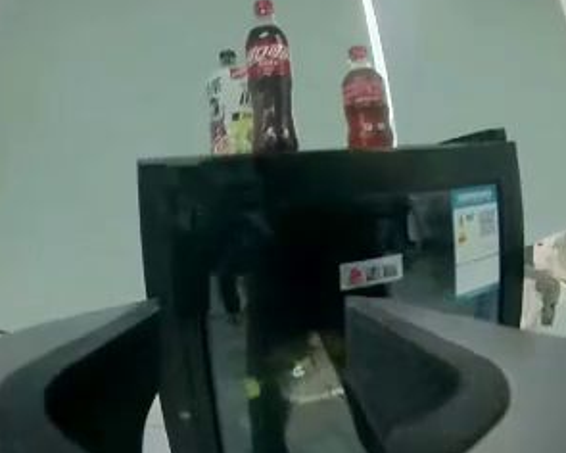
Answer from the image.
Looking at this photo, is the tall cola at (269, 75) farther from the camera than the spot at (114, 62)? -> no
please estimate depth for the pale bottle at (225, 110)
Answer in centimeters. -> roughly 44.5 centimeters
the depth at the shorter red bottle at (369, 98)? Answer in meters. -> roughly 0.351 meters
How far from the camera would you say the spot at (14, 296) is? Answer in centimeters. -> roughly 90.3 centimeters
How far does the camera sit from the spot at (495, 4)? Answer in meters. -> roughly 1.118 meters
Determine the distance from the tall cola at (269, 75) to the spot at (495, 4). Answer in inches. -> roughly 68.2 inches
